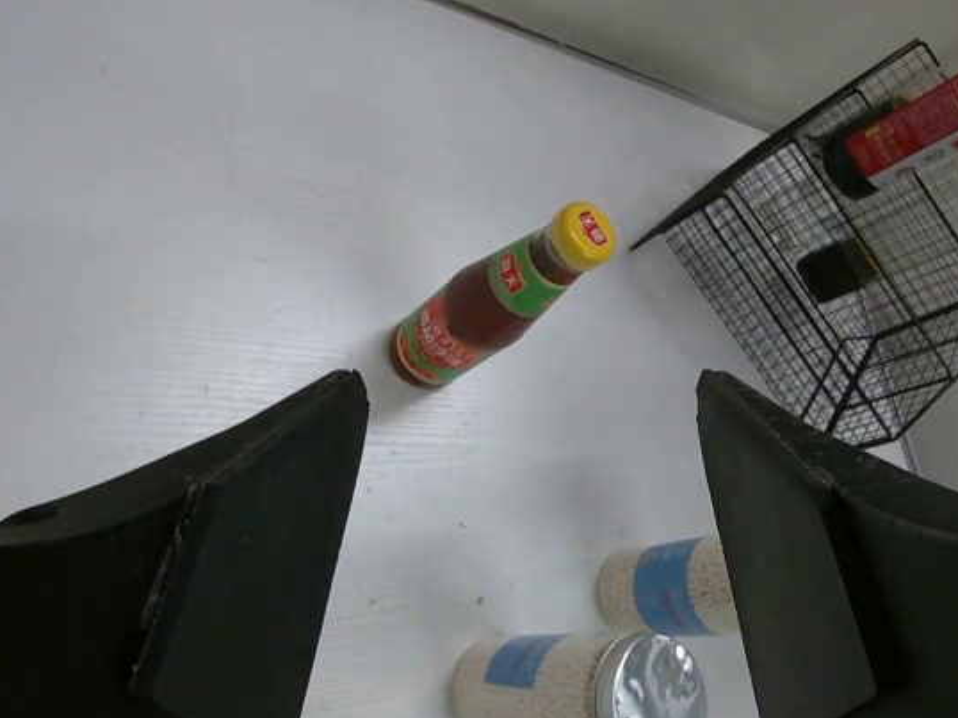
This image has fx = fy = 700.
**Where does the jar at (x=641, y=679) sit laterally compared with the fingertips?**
44 mm to the right or so.

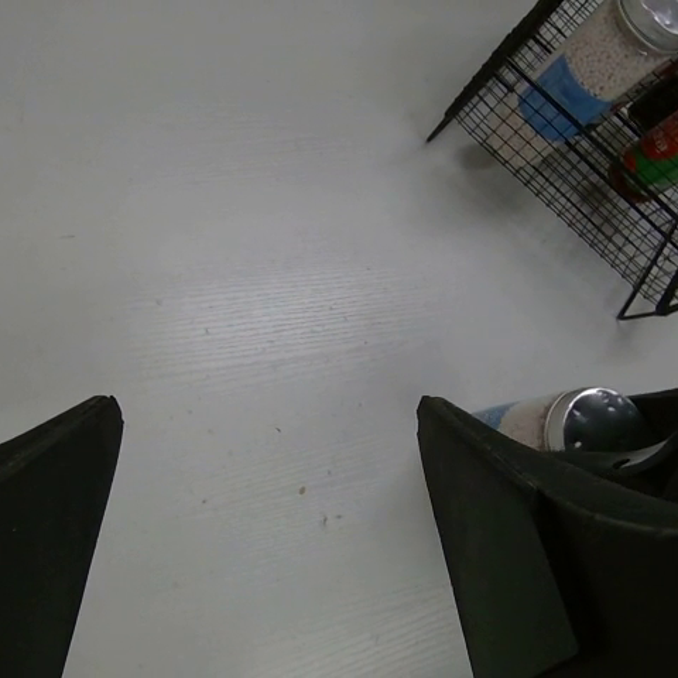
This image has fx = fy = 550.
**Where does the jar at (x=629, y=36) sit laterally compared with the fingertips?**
226 mm to the right or so.

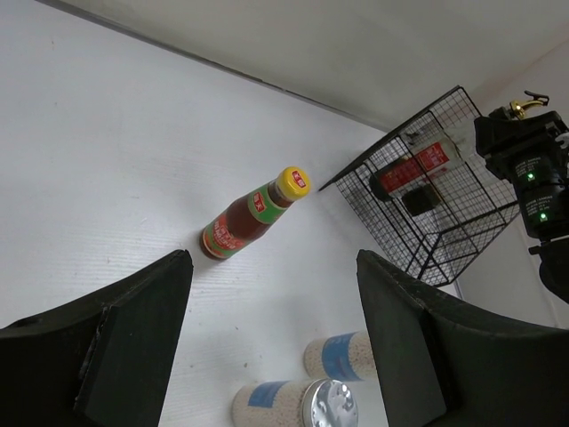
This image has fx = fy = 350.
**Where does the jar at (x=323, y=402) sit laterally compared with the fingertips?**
39 mm to the right or so.

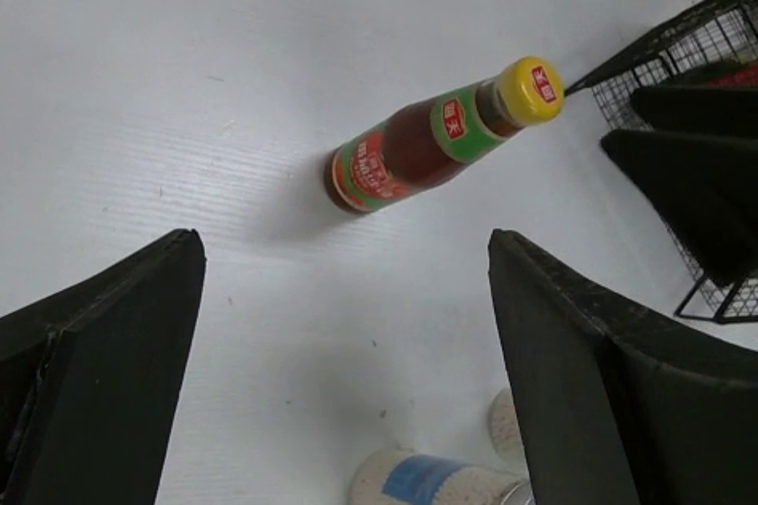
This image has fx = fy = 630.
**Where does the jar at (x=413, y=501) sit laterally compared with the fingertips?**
30 mm to the right or so.

